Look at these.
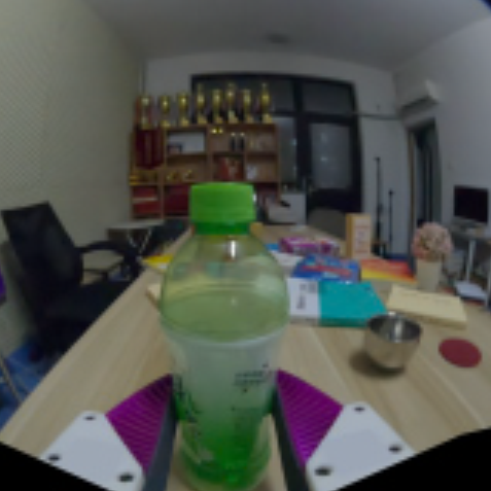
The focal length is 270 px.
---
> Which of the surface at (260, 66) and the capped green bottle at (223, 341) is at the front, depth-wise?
the capped green bottle at (223, 341)
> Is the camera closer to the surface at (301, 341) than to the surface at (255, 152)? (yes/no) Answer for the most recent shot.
yes
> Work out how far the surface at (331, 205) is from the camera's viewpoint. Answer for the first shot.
about 3.41 m
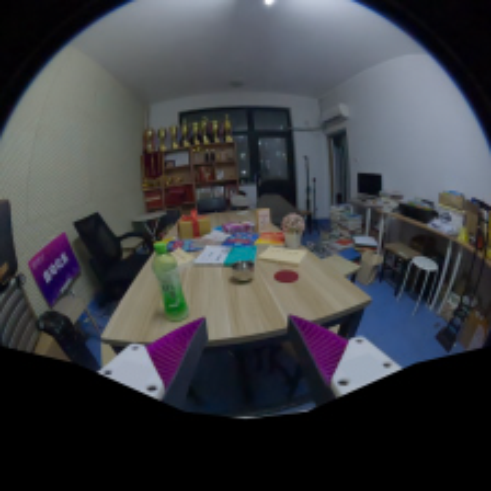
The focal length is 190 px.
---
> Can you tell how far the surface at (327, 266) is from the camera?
about 0.73 m
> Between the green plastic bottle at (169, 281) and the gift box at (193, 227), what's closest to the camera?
the green plastic bottle
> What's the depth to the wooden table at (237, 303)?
about 0.55 m
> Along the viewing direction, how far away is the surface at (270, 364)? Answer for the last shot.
about 0.97 m
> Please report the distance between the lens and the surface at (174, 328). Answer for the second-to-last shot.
about 0.09 m
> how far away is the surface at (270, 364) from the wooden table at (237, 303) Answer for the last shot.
about 0.71 m
